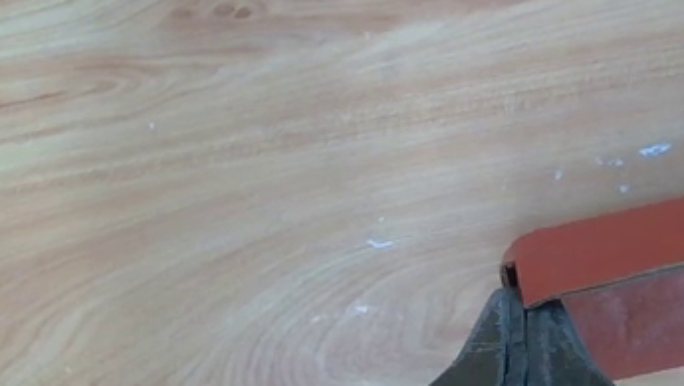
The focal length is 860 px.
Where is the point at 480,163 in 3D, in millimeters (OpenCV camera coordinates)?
(38, -8, 232)

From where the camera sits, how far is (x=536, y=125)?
229 mm

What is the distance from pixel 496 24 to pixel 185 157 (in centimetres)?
9.3

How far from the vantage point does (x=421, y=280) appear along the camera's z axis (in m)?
0.233

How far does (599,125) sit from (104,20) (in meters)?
0.140

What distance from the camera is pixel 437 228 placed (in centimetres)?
23.3

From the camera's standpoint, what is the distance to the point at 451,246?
232 millimetres

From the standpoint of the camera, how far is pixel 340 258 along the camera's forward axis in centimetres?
23.8

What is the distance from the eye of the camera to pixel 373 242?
0.775 feet

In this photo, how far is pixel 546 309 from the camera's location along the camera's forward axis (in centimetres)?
12.9

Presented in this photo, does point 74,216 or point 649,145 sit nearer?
point 649,145

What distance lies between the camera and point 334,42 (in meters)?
0.243

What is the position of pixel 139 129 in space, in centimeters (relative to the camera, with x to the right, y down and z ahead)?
(-5.3, -1.7, 25.3)

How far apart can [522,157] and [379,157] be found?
0.128 ft

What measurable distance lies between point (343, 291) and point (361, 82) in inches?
2.27

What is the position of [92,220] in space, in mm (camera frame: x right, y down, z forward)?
(-66, 8, 254)

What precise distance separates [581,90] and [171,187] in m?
0.115

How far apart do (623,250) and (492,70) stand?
0.349ft

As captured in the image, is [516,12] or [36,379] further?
[36,379]

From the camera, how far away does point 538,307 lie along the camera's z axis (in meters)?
0.131
